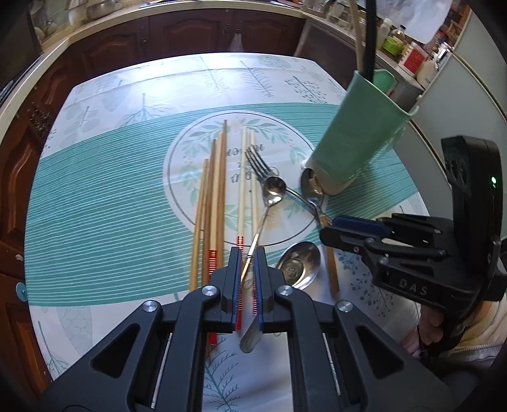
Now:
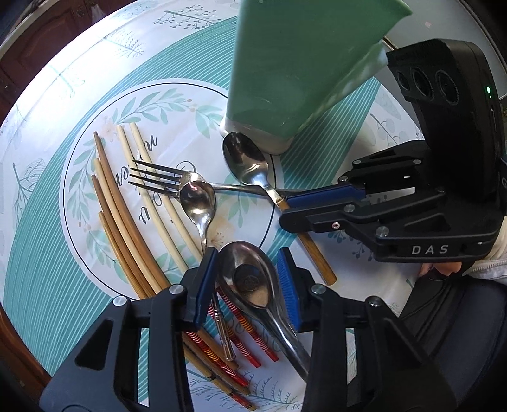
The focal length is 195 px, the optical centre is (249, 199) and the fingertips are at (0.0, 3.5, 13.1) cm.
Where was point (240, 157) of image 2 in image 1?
[310, 182]
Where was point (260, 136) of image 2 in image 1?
[324, 177]
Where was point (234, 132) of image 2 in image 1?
[310, 169]
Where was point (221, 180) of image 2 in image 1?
[292, 188]
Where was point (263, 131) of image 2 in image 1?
[326, 173]
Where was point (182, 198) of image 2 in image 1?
[266, 182]
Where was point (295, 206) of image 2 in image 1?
[336, 224]
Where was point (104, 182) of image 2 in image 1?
[220, 147]
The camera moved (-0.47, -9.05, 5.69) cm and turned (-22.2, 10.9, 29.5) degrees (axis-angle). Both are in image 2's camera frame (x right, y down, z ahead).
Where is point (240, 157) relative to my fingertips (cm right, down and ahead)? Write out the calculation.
In image 1: (310, 182)
Lens distortion: small
With the camera's turn undone = (310, 182) rotated by (22.2, -10.9, -29.5) degrees = (240, 82)
Parallax in y = 82 - 157 = -75 px
Pixels from centre = 82 - 199 = -117 px
Depth = (focal length × move down - pixels from centre × move ahead) / parallax = (195 × (-9.05) - (-117) × 5.69) / (-75) = (-1764.75 - (-665.73)) / (-75) = -1099.02 / (-75) = 14.7 cm
Right of the camera = (x - centre x) × depth / focal length = (240 - 249) × 14.7 / 195 = -0.7 cm
Down from the camera = (y - centre y) × depth / focal length = (157 - 199) × 14.7 / 195 = -3.2 cm
Offset = (right, down, depth) - fingertips = (-0.7, -3.2, 14.7) - (0.0, 3.5, 13.1) = (-0.7, -6.7, 1.6) cm
Between the fingers? no
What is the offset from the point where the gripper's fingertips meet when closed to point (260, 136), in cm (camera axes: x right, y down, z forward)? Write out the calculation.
In image 1: (324, 177)
Lens distortion: small
With the camera's turn undone = (324, 177) rotated by (22.2, -10.9, -29.5) degrees = (250, 68)
Parallax in y = 68 - 136 = -68 px
Pixels from centre = 68 - 199 = -131 px
Depth = (focal length × move down - pixels from centre × move ahead) / parallax = (195 × (-9.05) - (-131) × 5.69) / (-68) = (-1764.75 - (-745.39)) / (-68) = -1019.36 / (-68) = 15.0 cm
Right of the camera ≈ 0.8 cm
Down from the camera ≈ -5.1 cm
Offset = (right, down, depth) - fingertips = (0.8, -5.1, 15.0) - (0.0, 3.5, 13.1) = (0.8, -8.6, 1.9) cm
Between the fingers? no
